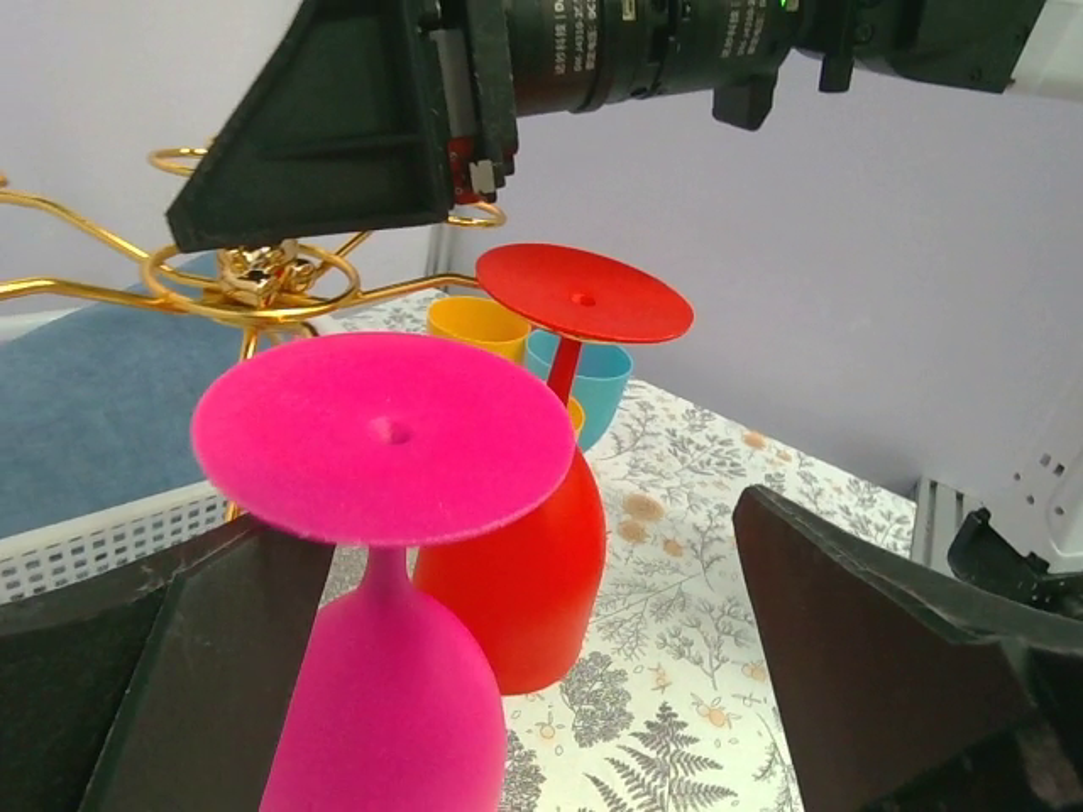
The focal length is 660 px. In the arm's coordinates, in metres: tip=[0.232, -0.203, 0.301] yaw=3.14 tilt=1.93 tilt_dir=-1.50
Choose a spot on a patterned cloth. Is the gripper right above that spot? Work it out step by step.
Patterned cloth: pixel (660, 723)
Where the gripper would land: below the picture
Offset right in the picture ≈ 0.141 m
Offset up in the picture ≈ 0.160 m
Picture right, in the arm's axes = (cos(yaw), sin(yaw)) = (cos(3.14), sin(3.14)) = (-1.000, 0.002)
Picture up, in the arm's axes = (-sin(yaw), cos(yaw)) = (-0.002, -1.000)
Move = offset right × picture right + offset up × picture up = 0.141 × (-1.000, 0.002) + 0.160 × (-0.002, -1.000) = (-0.141, -0.160) m
Target = tip + move = (0.232, -0.203) + (-0.141, -0.160) = (0.091, -0.363) m
Distance to move = √((-0.141)² + (-0.160)²) = 0.213 m
Lined up (within 0.02 m)? 0.213 ≥ 0.02, so no
